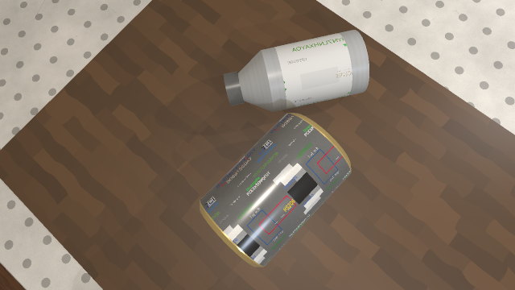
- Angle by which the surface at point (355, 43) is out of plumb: 82°
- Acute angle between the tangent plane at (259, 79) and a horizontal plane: 36°
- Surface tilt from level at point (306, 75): 28°
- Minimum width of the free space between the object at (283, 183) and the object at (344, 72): 11 mm
